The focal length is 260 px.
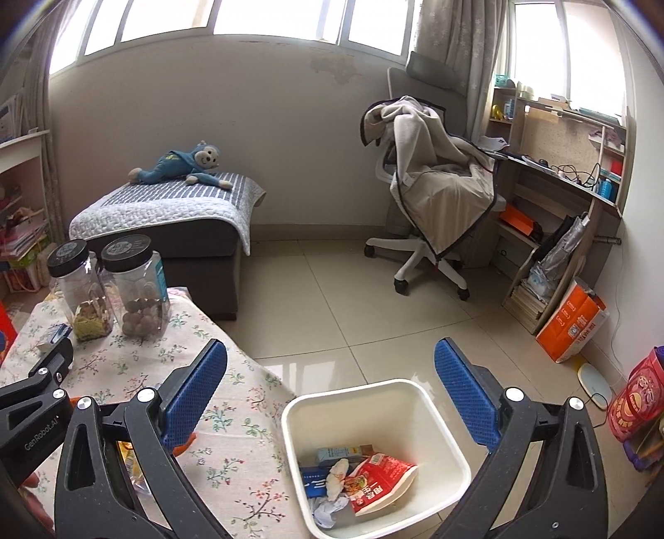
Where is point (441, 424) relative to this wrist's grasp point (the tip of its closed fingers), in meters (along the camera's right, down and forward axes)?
(0.156, 0.185, 0.167)

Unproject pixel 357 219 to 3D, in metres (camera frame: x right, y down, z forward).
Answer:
(0.143, -0.290, 1.429)

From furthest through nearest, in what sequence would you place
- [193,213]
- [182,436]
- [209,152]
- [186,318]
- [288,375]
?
[209,152] → [288,375] → [193,213] → [186,318] → [182,436]

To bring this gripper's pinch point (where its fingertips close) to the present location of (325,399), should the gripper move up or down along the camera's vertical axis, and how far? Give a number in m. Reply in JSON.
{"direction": "down", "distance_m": 0.145}

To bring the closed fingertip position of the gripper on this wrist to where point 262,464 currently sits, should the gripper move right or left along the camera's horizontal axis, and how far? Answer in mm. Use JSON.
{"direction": "left", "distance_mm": 84}

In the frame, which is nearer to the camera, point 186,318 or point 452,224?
point 186,318

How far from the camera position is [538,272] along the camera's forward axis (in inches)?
35.03

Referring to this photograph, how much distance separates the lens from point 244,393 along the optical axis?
31.3 cm

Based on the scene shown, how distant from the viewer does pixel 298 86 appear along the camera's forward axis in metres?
0.945

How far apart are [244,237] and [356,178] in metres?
0.853

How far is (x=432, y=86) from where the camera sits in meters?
0.993

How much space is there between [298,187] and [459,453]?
1227 mm

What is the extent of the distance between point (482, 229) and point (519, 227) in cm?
22.6

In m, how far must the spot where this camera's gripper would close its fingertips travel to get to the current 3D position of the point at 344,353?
0.649

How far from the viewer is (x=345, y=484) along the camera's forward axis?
34.9 centimetres

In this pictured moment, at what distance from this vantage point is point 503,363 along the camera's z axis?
74.9 centimetres

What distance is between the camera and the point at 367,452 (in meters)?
0.430

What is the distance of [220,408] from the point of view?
0.927ft

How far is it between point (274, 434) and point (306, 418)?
0.216 feet

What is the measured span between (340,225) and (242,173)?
1.958 ft

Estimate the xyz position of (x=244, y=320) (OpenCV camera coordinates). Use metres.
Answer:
(-0.288, 0.162, 0.792)

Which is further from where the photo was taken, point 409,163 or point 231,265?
point 409,163

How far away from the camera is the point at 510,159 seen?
0.912 meters

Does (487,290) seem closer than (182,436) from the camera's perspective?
No

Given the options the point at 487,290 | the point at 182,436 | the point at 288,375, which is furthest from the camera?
the point at 487,290

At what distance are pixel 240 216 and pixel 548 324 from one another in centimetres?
126.7

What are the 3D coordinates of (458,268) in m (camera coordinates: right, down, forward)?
(0.718, -0.015, 1.338)
